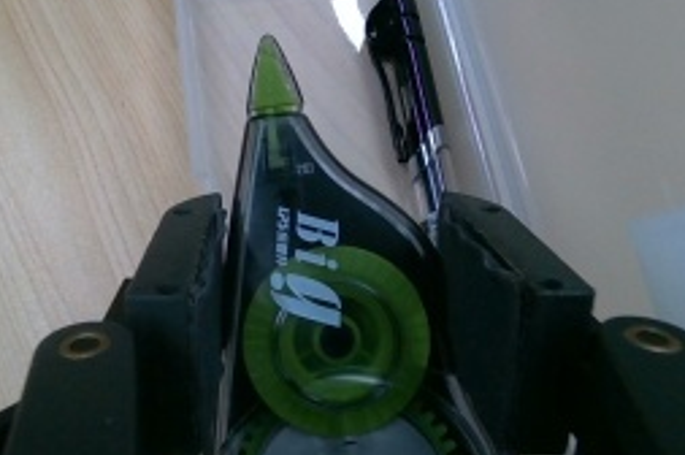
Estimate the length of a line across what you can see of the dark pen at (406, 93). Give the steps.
Actual size ≈ 1.4 cm
Edge pixels: (385, 99), (435, 87)
Size in the image = √((435 - 385)² + (99 - 87)²) = 51 px
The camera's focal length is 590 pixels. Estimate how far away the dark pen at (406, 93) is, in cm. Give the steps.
Distance from the camera = focal length · actual size / size in the image = 590 · 1.4 / 51 = 16.2 cm
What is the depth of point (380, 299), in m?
0.088
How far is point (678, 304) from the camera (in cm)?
14.9
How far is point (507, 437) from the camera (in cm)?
7.4
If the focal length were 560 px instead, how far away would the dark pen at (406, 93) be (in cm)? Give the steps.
Distance from the camera = focal length · actual size / size in the image = 560 · 1.4 / 51 = 15.4 cm
